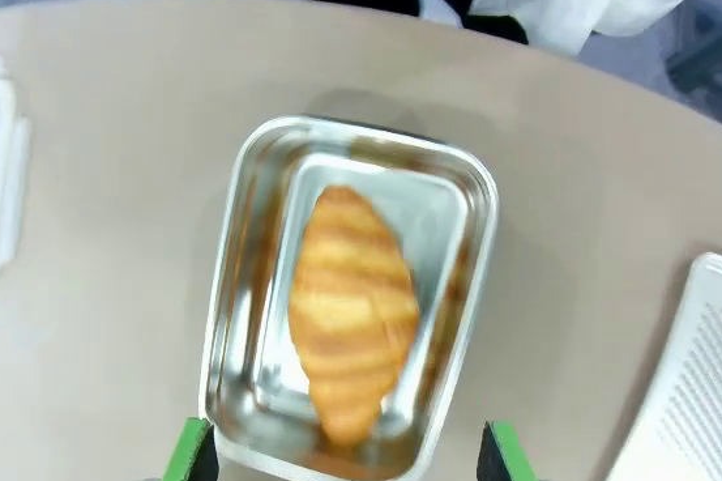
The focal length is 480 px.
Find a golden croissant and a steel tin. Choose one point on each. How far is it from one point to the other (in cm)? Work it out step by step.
Golden croissant: at (351, 310), depth ≈ 23.1 cm
Steel tin: at (227, 265), depth ≈ 23.6 cm
Difference across the image ≈ 6.7 cm
Depth difference = 23.6 − 23.1 = 0.5 cm
Distance = √(difference across the image² + depth difference²) = √(6.7² + 0.5²) = 6.7 cm
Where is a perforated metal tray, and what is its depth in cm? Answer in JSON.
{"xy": [718, 383], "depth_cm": 24.3}
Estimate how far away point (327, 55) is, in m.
0.254
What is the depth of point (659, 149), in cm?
22.9
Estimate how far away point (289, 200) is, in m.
0.269
